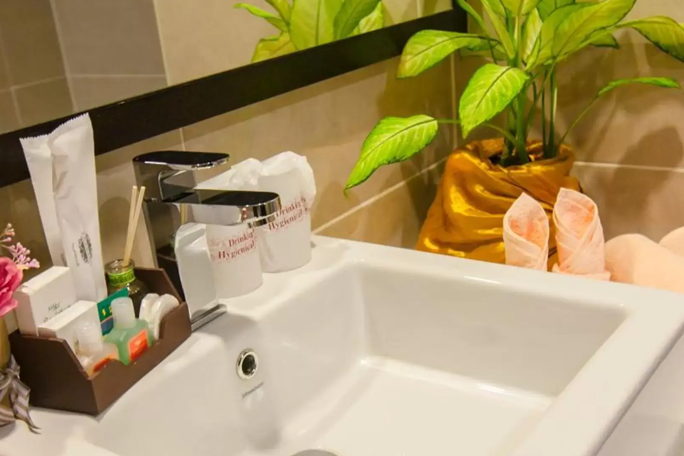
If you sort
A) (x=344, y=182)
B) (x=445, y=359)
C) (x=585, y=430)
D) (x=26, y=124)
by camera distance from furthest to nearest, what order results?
(x=344, y=182), (x=445, y=359), (x=26, y=124), (x=585, y=430)

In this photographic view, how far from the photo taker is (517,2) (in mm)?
1083

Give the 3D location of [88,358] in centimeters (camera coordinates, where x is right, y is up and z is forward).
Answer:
(-22, -11, 71)

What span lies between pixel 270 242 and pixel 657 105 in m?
0.63

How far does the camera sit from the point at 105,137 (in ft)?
2.71

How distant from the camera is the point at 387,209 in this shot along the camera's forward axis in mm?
1257

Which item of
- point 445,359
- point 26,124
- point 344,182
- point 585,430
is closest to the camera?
point 585,430

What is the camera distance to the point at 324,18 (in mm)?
1140

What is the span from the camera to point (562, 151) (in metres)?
1.22

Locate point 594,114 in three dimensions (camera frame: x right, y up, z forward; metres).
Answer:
(0.38, 0.17, 1.28)

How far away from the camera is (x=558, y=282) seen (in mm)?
878

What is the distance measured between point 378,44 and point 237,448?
0.61 meters

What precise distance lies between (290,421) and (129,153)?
334 millimetres

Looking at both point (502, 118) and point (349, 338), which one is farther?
point (502, 118)

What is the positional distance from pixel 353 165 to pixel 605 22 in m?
0.38

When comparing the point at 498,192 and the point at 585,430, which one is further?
the point at 498,192

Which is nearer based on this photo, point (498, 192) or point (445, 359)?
point (445, 359)

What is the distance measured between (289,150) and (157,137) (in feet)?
0.71

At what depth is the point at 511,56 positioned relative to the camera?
1.15m

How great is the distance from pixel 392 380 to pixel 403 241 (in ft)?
1.22

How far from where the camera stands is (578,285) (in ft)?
2.84

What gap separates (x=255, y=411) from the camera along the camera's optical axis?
0.87m

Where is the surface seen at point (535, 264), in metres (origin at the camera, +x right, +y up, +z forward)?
(0.25, -0.05, 1.08)
